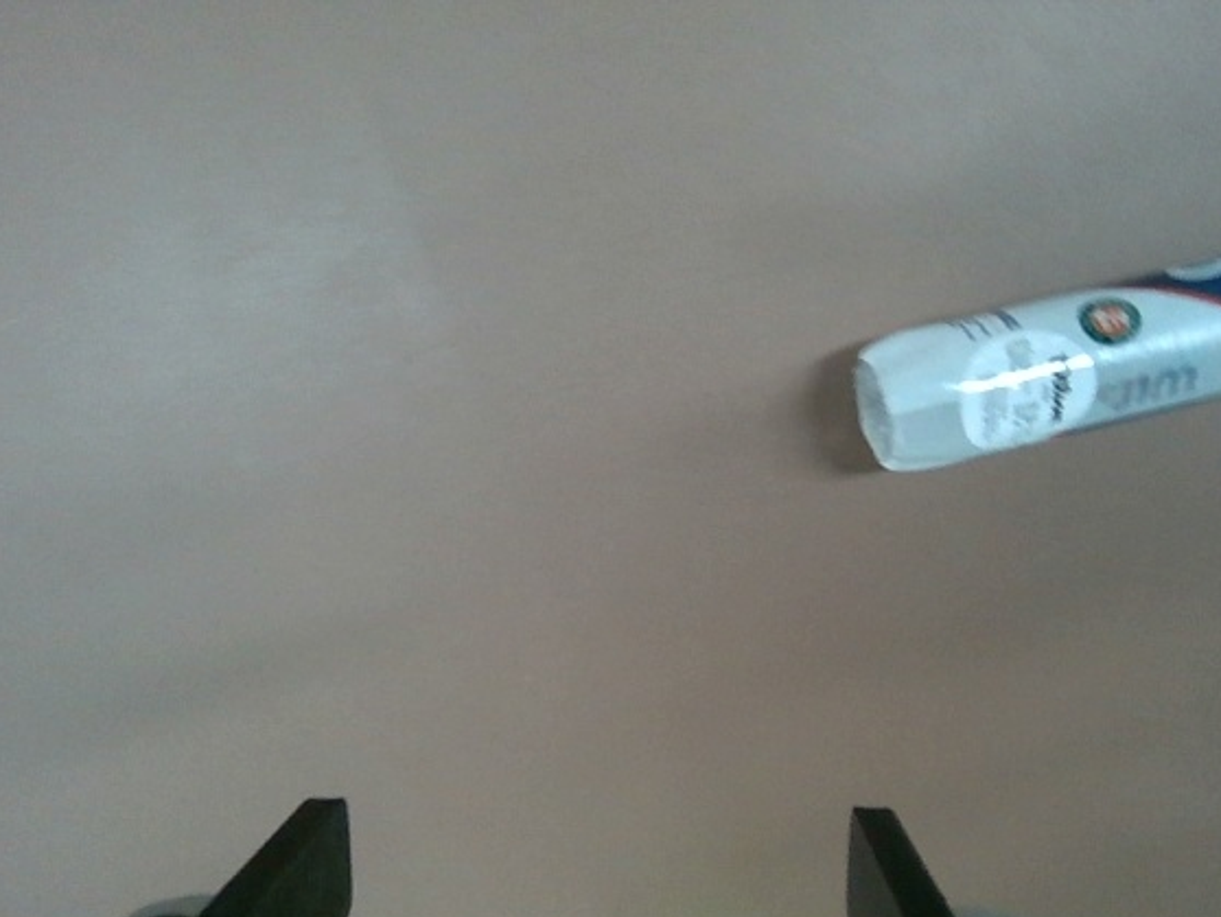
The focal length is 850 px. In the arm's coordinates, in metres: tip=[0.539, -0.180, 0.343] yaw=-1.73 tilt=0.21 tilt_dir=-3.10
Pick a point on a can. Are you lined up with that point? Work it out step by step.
Can: pixel (1009, 377)
Where the gripper would land: (610, 470)
Gap right in the image ≈ 0.202 m
Gap up in the image ≈ 0.058 m
Image right, in the arm's axes = (cos(yaw), sin(yaw)) = (cos(-1.73), sin(-1.73)) = (-0.159, -0.987)
Image up, in the arm's axes = (-sin(yaw), cos(yaw)) = (0.987, -0.159)
Move = gap right × image right + gap up × image up = 0.202 × (-0.159, -0.987) + 0.058 × (0.987, -0.159) = (0.025, -0.209) m
Target = tip + move = (0.539, -0.180) + (0.025, -0.209) = (0.564, -0.389) m
Distance to move = √(0.025² + (-0.209)²) = 0.210 m
Lined up (within 0.02 m)? 0.210 ≥ 0.02, so no
